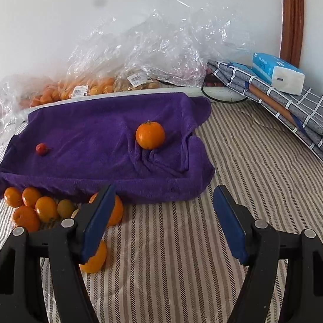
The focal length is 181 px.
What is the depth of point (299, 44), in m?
0.40
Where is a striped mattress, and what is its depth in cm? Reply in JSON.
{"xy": [263, 176], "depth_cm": 22.0}
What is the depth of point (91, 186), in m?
0.19
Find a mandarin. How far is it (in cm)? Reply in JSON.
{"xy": [150, 135], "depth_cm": 25.2}
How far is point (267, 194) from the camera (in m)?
0.20
